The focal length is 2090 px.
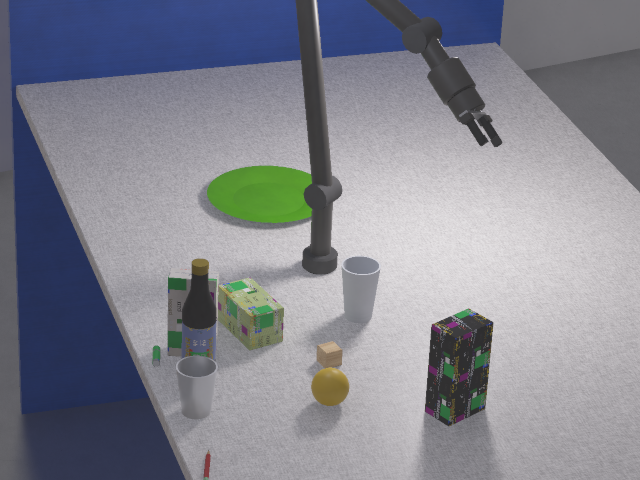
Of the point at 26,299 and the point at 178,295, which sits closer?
the point at 178,295

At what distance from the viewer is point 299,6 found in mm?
3831

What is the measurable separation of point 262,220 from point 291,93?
653 millimetres

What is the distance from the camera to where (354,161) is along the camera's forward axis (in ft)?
14.730

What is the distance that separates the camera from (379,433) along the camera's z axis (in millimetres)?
3574

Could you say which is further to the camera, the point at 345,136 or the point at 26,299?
the point at 26,299

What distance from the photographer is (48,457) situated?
502.6 cm

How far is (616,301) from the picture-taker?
13.145 feet

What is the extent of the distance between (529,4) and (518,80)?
7.240 feet

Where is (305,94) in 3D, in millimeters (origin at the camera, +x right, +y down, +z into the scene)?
(-27, -272, 3905)

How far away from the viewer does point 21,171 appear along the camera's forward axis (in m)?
4.867

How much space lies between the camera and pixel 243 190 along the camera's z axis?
4.340m

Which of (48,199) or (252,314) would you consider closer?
(252,314)

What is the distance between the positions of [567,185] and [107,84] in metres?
1.100

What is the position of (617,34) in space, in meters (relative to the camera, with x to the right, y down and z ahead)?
(1.042, -0.720, 7.308)

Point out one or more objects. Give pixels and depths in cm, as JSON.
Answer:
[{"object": "ball", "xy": [330, 386], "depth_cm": 360.2}, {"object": "cup", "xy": [359, 287], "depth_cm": 384.8}]

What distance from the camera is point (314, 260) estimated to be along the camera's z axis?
158.79 inches

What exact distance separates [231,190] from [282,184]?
4.46 inches
